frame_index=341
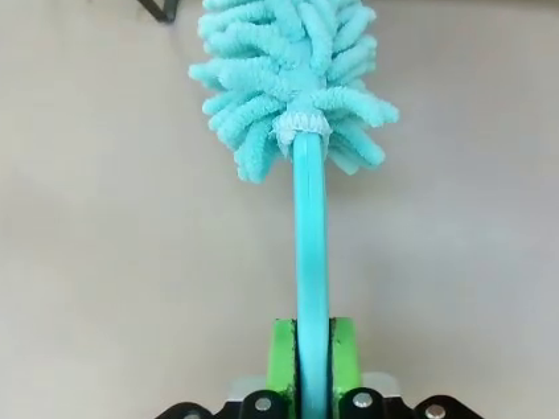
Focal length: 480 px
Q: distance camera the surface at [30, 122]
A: The camera is 15.7 inches from the surface at [30, 122].
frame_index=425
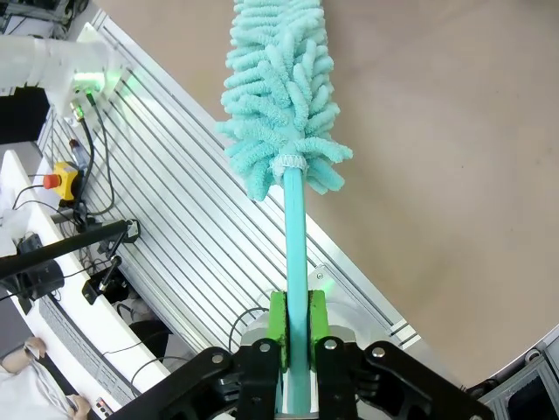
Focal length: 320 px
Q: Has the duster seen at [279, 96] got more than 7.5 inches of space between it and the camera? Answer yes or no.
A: No
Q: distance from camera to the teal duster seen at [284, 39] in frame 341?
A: 5.9 inches.
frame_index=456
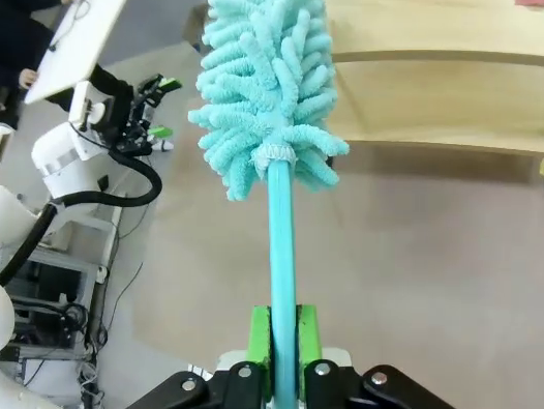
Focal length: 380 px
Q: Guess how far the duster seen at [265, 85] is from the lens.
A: Approximately 6.0 inches.
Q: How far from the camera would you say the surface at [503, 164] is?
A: The camera is 20.3 inches from the surface at [503, 164].
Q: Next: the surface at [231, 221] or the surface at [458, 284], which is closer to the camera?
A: the surface at [458, 284]
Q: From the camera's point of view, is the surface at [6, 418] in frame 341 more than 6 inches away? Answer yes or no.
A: Yes
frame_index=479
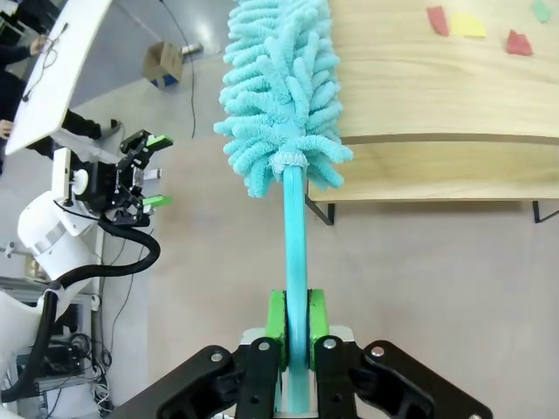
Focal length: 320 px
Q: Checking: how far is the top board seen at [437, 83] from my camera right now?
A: It's about 7.7 inches away.
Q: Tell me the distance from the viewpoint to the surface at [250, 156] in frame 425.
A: Close to 6.0 inches.
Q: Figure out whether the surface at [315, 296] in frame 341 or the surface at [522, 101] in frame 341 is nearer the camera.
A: The surface at [315, 296] in frame 341 is closer.
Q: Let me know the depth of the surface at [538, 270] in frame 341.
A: Approximately 10.4 inches.
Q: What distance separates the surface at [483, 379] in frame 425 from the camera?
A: The camera is 13.4 inches from the surface at [483, 379] in frame 425.
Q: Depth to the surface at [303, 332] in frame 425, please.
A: Around 5.1 inches.
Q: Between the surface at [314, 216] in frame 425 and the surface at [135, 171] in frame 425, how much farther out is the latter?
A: I'd say 11.0 inches.
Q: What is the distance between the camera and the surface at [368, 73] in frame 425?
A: I'd estimate 12.8 inches.
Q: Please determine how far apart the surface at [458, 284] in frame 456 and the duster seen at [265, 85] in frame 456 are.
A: The distance is about 19.0 inches.
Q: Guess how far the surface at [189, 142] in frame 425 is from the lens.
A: It's about 23.9 inches away.
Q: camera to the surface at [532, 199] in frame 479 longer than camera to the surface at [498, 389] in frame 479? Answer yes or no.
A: No
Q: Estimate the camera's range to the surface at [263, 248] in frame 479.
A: Around 23.8 inches.
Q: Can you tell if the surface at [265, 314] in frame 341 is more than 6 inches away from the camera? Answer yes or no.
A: Yes
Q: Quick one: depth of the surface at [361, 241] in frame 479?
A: 20.8 inches or so.
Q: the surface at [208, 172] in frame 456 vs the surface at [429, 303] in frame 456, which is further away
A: The surface at [208, 172] in frame 456.
